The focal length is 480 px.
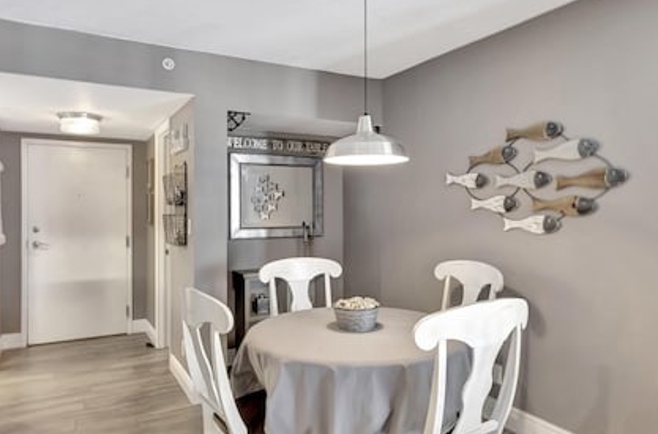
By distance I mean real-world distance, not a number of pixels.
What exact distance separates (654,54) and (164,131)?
3586mm

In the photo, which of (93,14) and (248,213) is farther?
(248,213)

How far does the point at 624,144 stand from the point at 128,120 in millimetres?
3658

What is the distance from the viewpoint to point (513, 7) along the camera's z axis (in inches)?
102

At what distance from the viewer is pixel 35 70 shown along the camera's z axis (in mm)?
2765

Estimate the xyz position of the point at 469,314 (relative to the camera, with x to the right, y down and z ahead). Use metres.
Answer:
(0.48, 0.33, 1.65)

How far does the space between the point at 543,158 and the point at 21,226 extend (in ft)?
15.1

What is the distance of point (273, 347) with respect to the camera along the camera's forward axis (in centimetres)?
206

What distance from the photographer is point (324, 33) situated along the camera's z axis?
116 inches

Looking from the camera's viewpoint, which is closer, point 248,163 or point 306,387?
point 306,387

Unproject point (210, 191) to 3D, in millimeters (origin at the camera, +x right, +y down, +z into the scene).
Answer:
(-824, -178, 3335)

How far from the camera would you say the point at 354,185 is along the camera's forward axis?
4470 millimetres

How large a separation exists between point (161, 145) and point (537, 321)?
3407mm

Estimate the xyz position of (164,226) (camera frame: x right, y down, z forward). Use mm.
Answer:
(-1439, 80, 4205)

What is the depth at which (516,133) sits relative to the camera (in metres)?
2.86

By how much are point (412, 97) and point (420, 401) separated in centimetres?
251

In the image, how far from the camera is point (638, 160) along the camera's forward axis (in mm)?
2285

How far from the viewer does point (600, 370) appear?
8.10ft

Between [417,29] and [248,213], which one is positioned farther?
[248,213]

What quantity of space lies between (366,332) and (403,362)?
1.48 ft

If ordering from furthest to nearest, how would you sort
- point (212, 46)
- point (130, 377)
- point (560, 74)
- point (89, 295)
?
point (89, 295), point (130, 377), point (212, 46), point (560, 74)

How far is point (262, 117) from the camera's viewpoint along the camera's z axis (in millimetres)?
3665

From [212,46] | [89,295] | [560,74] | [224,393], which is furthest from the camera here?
[89,295]
